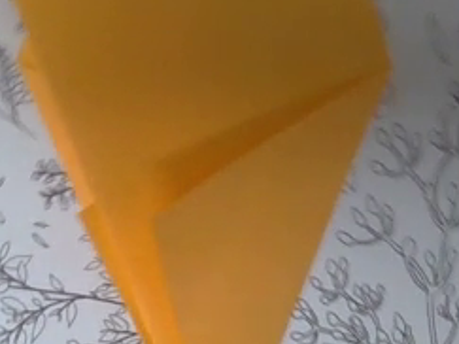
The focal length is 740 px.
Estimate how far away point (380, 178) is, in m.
0.22
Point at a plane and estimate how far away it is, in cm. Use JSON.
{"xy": [182, 57], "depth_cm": 19.7}
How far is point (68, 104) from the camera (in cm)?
18.9
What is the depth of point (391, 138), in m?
0.22
